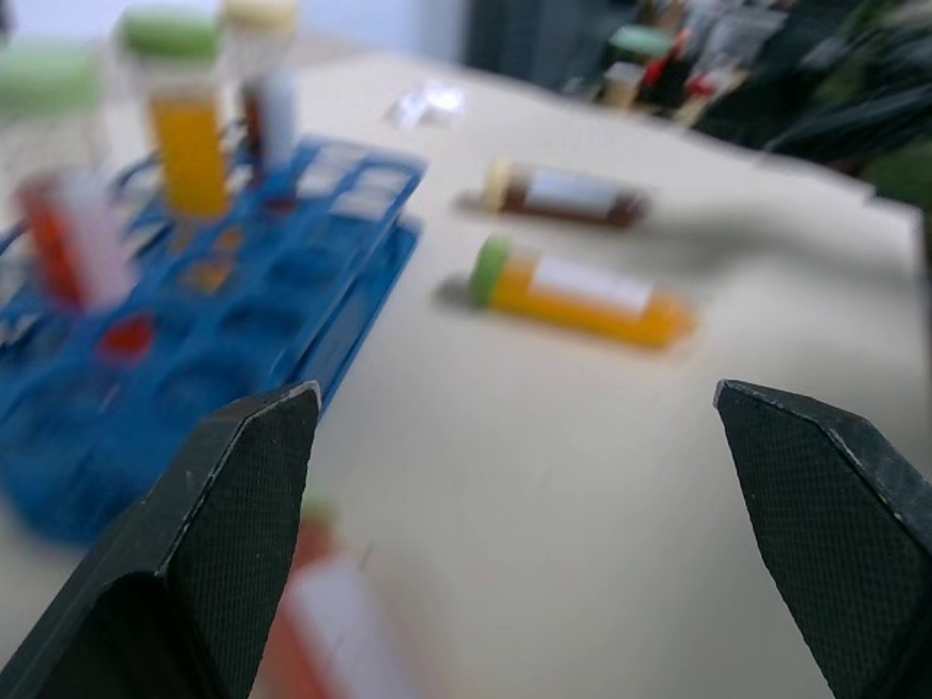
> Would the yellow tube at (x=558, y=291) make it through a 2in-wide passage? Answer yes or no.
yes
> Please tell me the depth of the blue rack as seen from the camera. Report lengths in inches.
8.2in
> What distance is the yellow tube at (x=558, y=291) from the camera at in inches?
10.9in
